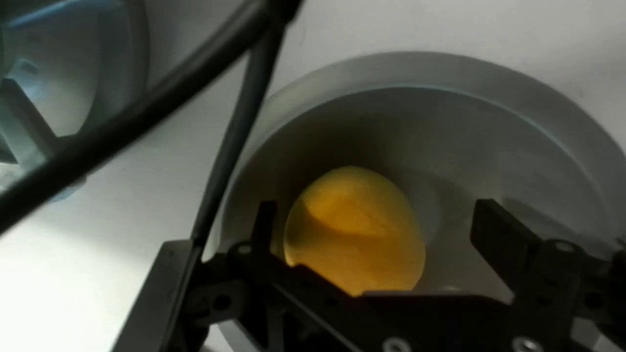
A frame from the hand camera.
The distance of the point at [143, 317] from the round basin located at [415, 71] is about 10.8 centimetres.
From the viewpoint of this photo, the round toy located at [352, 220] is 13.3 centimetres away.
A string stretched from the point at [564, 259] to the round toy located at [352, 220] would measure 6.7 centimetres.
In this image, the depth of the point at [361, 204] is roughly 13.3 centimetres.
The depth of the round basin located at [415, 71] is 12.1 centimetres.
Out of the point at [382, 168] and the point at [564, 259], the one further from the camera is the point at [382, 168].
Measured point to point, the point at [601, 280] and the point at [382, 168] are 7.8 centimetres apart.
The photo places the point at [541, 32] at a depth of 10.9 centimetres.
